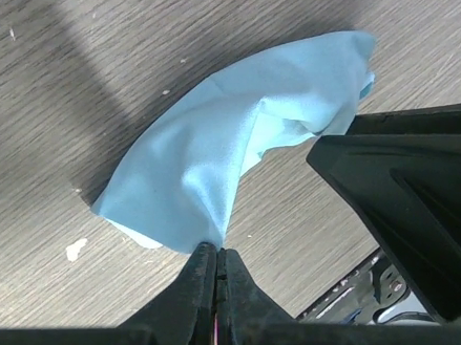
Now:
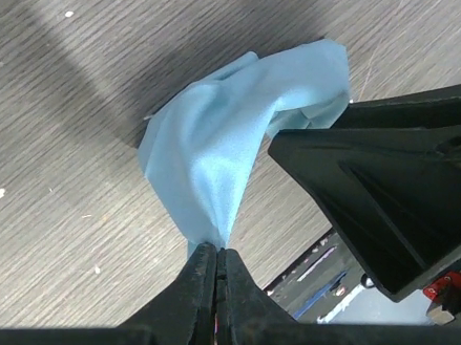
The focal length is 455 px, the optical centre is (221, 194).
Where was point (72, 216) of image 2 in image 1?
[137, 262]
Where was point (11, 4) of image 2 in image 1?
[121, 86]
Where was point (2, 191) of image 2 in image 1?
[84, 240]
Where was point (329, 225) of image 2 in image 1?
[350, 267]
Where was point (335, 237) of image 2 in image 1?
[354, 278]
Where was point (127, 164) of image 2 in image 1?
hidden
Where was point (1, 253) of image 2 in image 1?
[73, 294]
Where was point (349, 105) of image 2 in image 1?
moved
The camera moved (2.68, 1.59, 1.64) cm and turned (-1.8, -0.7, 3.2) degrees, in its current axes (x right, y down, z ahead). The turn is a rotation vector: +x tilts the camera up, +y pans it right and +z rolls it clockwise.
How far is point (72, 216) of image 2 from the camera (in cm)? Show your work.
Same point in image 1: (137, 262)
Lens distortion: small
With the camera's turn undone = (137, 262) rotated by (1.8, 0.7, -3.2) degrees = (147, 252)
Disparity in x = 147 - 72 = 75 px
Pixels from centre = 147 - 221 = -74 px
Depth = (focal length * move right - pixels from centre * move ahead) / disparity = (455 * 2.68 - (-74) * 1.64) / 75 = (1219.4 - (-121.36)) / 75 = 1340.76 / 75 = 17.9 cm
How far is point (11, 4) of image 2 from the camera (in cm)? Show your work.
Same point in image 1: (121, 86)
Lens distortion: small
With the camera's turn undone = (121, 86) rotated by (1.8, 0.7, -3.2) degrees = (120, 77)
Disparity in x = 120 - 11 = 109 px
Pixels from centre = 120 - 221 = -101 px
Depth = (focal length * move right - pixels from centre * move ahead) / disparity = (455 * 2.68 - (-101) * 1.64) / 109 = (1219.4 - (-165.64)) / 109 = 1385.04 / 109 = 12.7 cm
